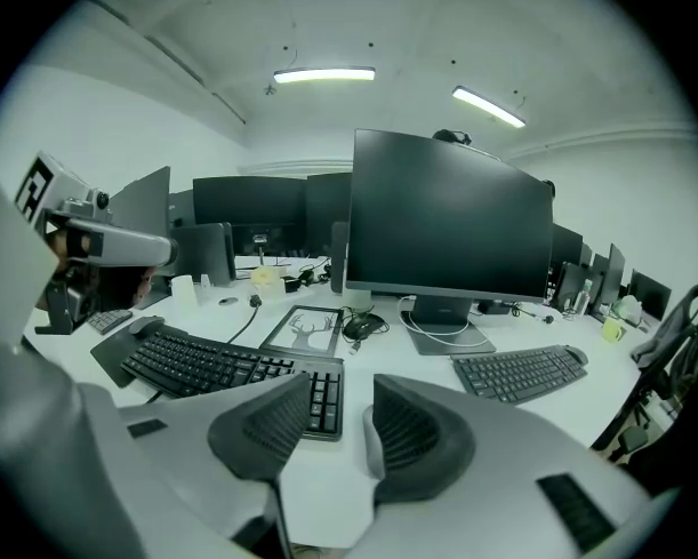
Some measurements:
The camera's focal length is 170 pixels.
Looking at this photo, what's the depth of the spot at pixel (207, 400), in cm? about 4.9 centimetres
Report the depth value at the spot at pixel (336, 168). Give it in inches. about 106.2 inches
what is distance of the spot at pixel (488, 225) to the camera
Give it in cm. about 30.5 centimetres
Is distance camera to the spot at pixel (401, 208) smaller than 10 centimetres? no
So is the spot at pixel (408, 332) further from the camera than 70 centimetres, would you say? no
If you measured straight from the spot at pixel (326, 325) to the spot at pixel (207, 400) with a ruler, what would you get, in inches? about 14.6 inches
